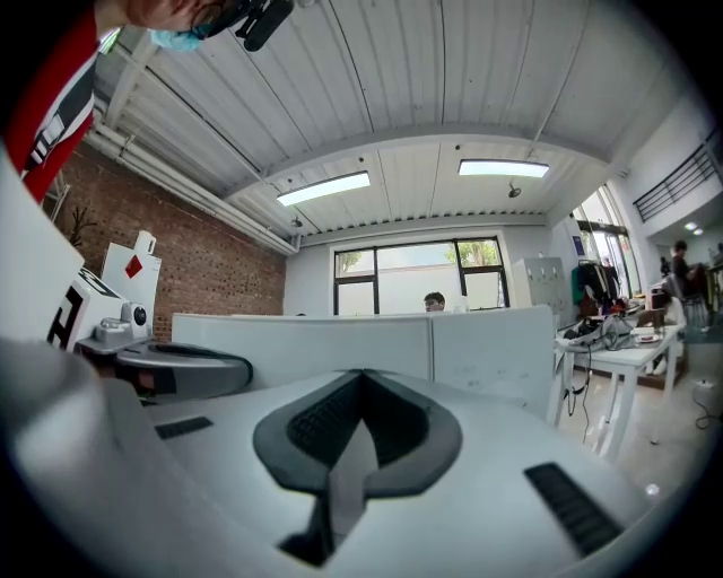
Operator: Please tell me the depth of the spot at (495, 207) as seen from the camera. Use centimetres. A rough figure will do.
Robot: ~248 cm
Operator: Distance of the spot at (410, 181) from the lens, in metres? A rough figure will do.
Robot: ~2.13 m
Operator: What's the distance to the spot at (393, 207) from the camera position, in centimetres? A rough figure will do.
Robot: ~272 cm
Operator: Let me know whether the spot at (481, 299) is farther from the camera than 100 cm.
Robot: Yes
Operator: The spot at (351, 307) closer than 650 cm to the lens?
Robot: Yes
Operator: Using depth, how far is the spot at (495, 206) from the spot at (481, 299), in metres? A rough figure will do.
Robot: ~1.75 m
